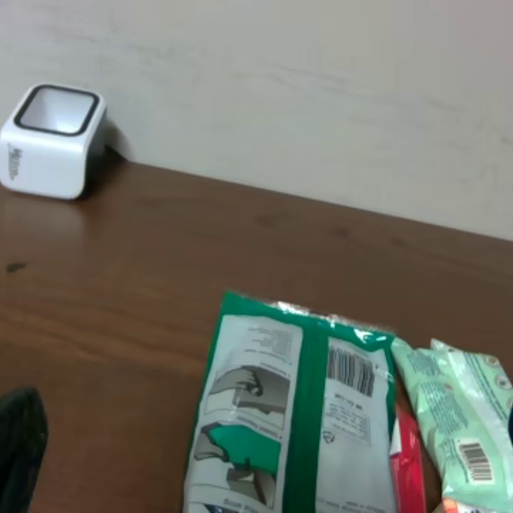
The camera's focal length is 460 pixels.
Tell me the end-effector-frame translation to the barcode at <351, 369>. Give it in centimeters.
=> 5.7 to the right, 13.9 down, 19.3 forward
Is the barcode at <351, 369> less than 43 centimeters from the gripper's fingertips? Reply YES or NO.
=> YES
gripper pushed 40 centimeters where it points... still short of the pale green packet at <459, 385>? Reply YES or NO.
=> NO
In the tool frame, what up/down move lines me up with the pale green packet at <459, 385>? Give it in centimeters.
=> 14.9 down
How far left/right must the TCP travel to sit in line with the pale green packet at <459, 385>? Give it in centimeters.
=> 13.4 to the right
